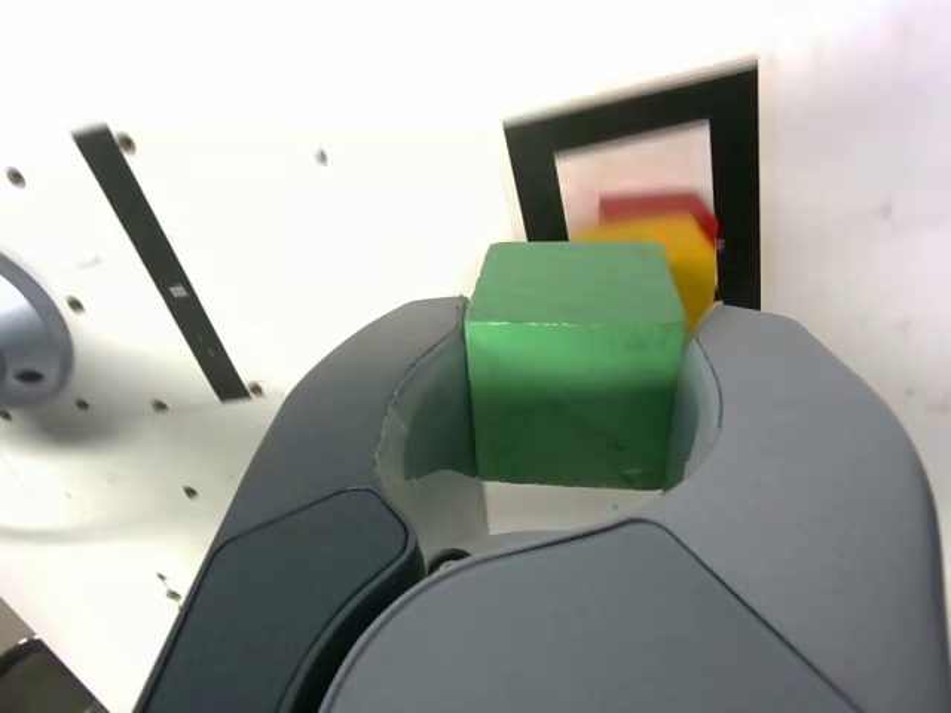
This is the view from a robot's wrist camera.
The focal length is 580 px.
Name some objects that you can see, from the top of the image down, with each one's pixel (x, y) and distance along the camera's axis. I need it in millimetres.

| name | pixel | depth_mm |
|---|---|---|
| red block | [623, 205] | 247 |
| gray metal cylinder | [36, 357] | 311 |

